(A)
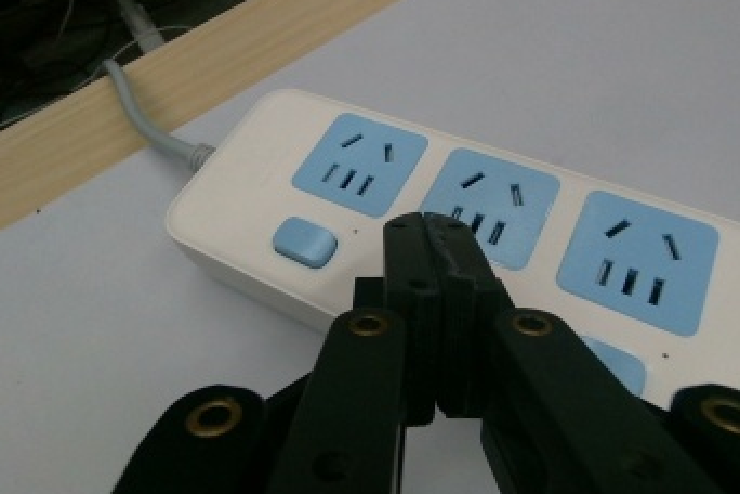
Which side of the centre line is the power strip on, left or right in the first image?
Left
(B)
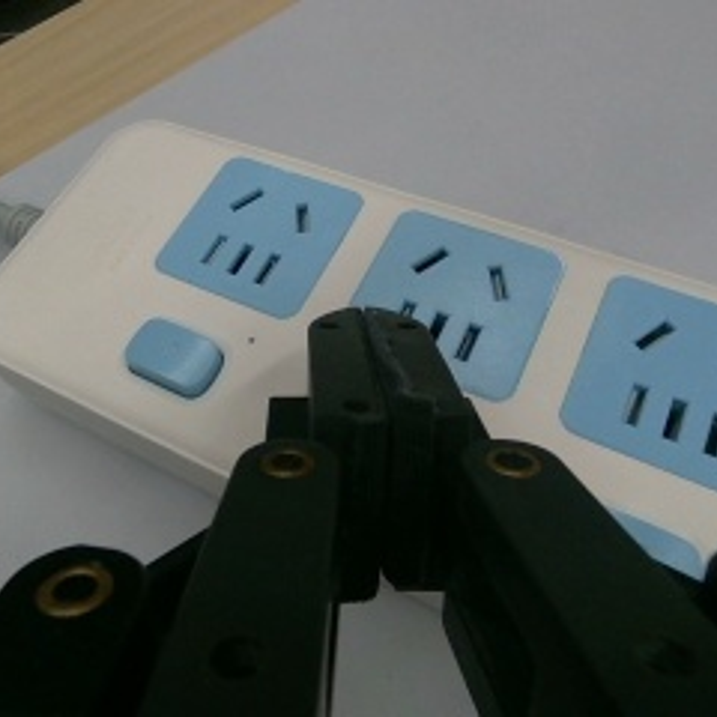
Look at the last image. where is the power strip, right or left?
Right
